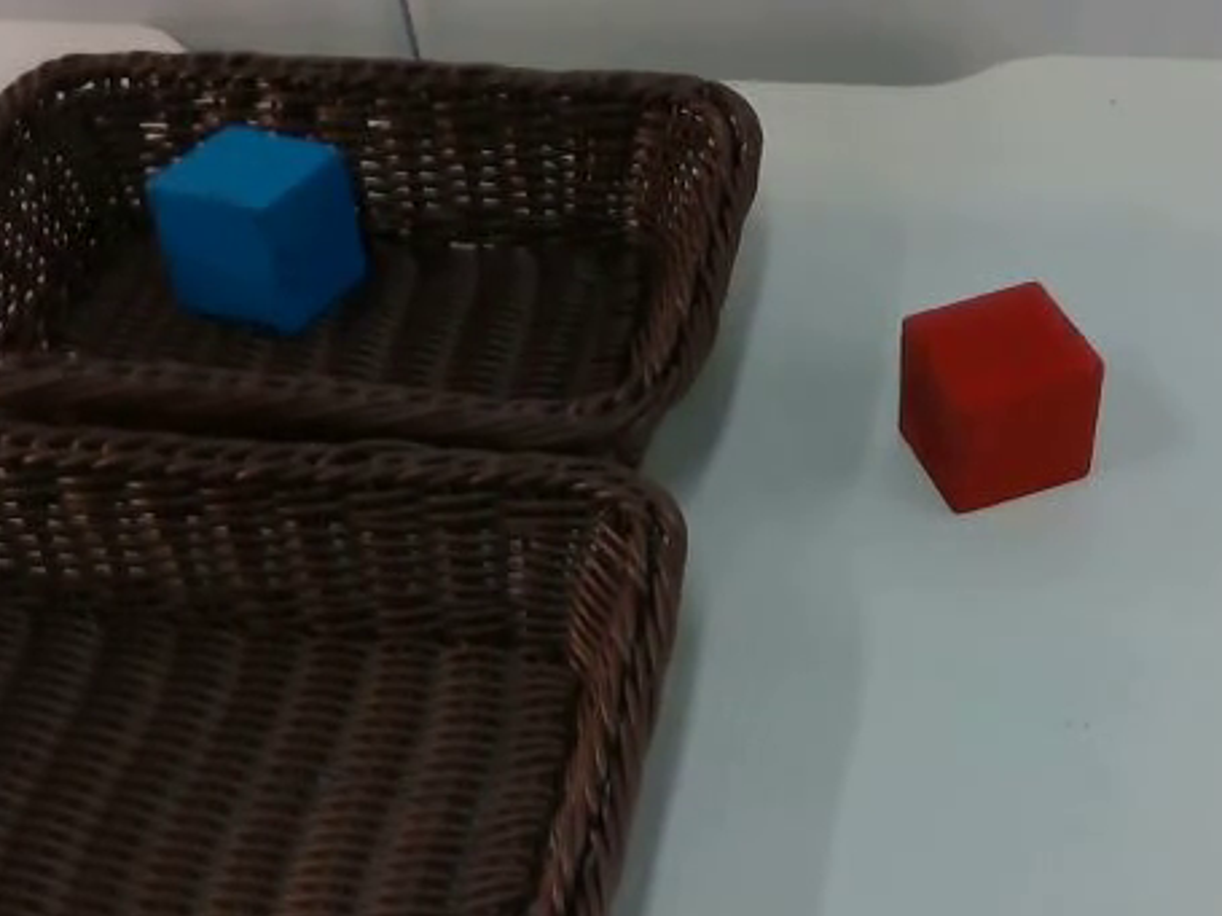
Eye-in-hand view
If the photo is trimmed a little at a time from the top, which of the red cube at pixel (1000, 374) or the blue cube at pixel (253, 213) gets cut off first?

The blue cube

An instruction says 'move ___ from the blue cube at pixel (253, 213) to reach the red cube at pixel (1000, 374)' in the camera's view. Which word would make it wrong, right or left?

Left

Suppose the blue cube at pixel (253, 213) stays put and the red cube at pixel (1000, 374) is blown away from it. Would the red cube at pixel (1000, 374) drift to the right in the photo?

Yes

